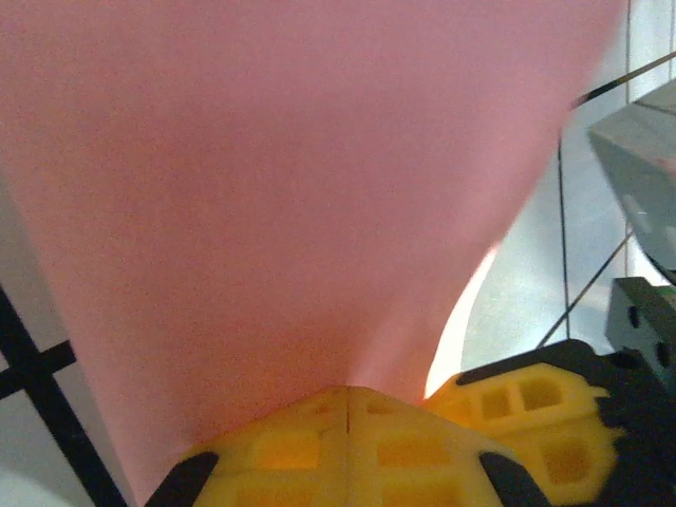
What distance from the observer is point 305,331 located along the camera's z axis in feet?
0.327

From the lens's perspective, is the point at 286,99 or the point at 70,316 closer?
the point at 70,316

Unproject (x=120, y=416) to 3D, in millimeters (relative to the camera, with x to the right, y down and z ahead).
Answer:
(-38, 28, 73)

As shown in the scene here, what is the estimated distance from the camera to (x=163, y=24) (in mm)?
71

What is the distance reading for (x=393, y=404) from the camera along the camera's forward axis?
0.266 feet

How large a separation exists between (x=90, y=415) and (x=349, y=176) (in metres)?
0.073

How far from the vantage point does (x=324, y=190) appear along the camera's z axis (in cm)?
9.8

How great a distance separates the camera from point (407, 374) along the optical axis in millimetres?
129

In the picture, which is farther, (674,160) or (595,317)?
(595,317)

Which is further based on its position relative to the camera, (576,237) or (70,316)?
(576,237)

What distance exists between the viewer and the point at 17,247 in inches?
2.40

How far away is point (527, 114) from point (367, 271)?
10.2 centimetres

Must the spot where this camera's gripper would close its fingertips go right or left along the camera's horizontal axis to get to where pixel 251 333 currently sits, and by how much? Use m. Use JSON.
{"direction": "left", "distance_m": 0.019}

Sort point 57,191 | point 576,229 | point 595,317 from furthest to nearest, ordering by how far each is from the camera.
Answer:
1. point 595,317
2. point 576,229
3. point 57,191

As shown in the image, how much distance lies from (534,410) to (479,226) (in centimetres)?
6.3

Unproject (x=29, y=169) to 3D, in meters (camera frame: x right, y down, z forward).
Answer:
(-0.045, -0.013, 0.061)

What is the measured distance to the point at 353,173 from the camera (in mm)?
104

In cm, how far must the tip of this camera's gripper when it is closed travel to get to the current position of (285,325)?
2.2

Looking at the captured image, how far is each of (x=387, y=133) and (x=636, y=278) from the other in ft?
0.299

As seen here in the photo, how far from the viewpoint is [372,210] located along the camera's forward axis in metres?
0.110

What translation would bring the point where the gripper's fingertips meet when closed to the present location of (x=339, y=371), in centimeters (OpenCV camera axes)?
(0.0, -0.4, 1.5)

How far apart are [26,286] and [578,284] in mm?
237

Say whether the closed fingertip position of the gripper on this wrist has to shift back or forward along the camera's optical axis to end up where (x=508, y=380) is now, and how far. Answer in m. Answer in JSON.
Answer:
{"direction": "forward", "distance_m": 0.022}

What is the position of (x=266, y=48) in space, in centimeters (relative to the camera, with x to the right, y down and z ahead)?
(-1.4, -4.2, 8.4)

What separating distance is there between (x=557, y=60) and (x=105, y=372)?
19.7cm

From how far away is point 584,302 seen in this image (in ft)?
0.756

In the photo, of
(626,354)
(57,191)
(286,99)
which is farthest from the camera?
(626,354)
